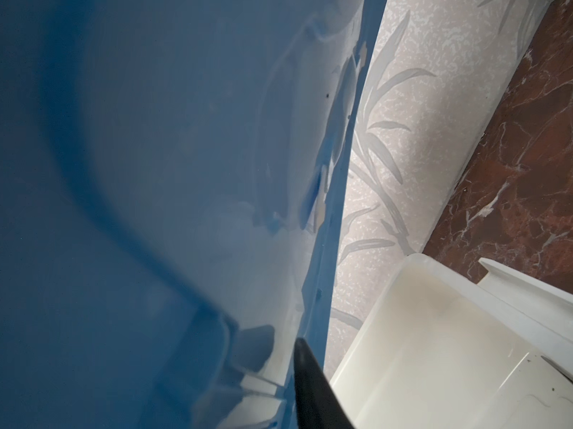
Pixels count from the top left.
What's the z-distance of point (496, 377) from the camera (centimetres)? Round it.
32
How far from the camera would you say point (477, 26) is (centimetres)? Round it.
58
is point (234, 337) nearer to camera compared to point (416, 89)
Answer yes or no.
Yes.
Work out how far point (470, 286) is from the camera's viewpoint. Measure in centimetres. Round it.
22
Distance of point (430, 51) from camera < 100 centimetres? Answer yes or no.
Yes.
